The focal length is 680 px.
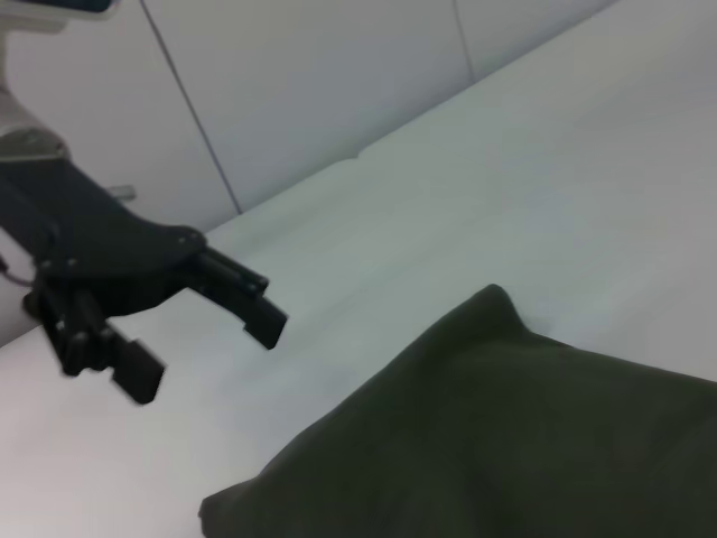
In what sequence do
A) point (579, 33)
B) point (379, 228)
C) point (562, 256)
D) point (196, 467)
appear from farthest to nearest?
point (579, 33) → point (379, 228) → point (562, 256) → point (196, 467)

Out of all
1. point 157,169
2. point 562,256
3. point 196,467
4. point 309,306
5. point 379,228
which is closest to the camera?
point 196,467

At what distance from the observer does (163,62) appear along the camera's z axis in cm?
74.8

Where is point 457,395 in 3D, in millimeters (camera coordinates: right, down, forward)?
(56, 75, 411)

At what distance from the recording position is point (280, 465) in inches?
16.10

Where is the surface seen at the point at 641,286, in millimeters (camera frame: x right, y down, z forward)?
(178, 9, 440)

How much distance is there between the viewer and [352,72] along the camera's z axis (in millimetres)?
855

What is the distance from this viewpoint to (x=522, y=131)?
73.3cm

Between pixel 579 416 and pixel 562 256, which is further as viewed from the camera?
pixel 562 256

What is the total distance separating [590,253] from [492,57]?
1.768 ft

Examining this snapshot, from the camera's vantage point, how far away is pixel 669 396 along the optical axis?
0.355 metres

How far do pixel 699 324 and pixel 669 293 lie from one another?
1.44 inches

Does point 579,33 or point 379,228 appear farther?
point 579,33

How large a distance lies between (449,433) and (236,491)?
0.131 meters

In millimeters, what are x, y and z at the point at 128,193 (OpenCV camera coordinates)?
(-267, -89, 772)

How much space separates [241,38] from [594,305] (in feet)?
1.739

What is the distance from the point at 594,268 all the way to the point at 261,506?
0.888 feet

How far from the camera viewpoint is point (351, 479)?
0.383m

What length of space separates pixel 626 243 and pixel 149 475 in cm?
36.4

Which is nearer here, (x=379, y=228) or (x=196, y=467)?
(x=196, y=467)

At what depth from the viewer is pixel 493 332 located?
0.446 meters

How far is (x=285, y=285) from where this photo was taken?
2.025ft

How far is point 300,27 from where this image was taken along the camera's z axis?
0.807m
